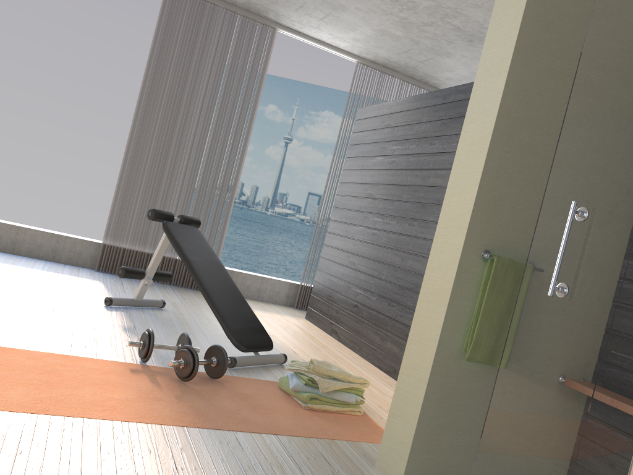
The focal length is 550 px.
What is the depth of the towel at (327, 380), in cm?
298.3
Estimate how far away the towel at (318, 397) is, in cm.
294.3
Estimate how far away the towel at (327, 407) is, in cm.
294.4
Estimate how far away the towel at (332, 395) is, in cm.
296.6
